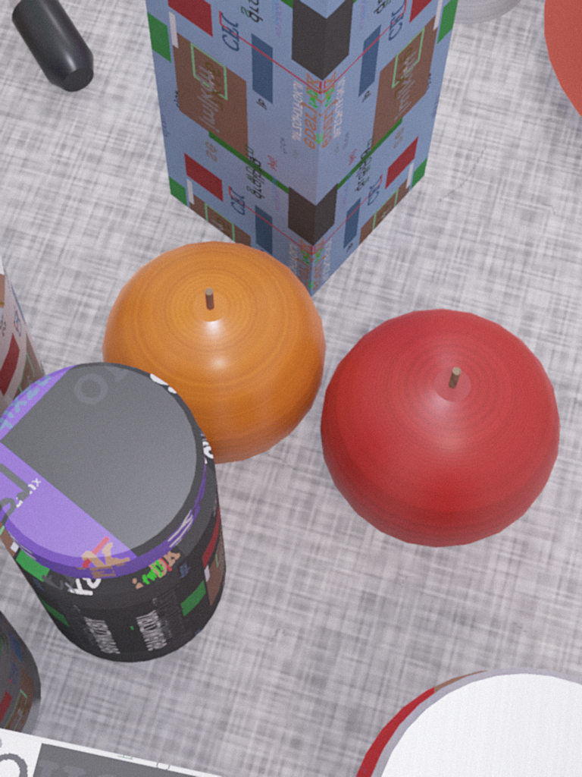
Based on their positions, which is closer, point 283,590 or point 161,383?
point 161,383

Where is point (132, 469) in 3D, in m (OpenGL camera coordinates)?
(-0.041, -0.021, -0.350)

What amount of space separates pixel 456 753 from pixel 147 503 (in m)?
0.100

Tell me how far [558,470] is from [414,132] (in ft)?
0.415

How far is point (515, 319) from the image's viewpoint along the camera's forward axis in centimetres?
49.3

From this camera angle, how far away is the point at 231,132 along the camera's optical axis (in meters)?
0.435

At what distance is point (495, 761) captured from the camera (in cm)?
30.1

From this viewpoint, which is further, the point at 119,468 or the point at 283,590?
the point at 283,590

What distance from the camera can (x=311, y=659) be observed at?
44.4 cm

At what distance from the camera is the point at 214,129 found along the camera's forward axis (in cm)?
44.2

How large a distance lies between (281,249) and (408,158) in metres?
0.056

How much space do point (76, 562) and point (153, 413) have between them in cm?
4.4

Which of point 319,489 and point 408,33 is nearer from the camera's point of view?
point 408,33

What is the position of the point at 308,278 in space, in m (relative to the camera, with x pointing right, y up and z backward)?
(0.006, 0.039, -0.482)

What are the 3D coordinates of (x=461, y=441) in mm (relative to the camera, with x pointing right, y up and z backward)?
(50, -16, -402)

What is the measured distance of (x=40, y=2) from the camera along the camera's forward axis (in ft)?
1.707

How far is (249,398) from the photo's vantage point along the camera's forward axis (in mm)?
419

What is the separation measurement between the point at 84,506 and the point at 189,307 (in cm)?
9.3

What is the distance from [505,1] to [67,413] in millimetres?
280

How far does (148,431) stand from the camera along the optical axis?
354 mm

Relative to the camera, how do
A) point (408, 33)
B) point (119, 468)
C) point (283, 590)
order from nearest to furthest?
1. point (119, 468)
2. point (408, 33)
3. point (283, 590)

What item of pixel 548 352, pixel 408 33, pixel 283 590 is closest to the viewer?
pixel 408 33

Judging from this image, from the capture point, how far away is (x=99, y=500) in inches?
13.63
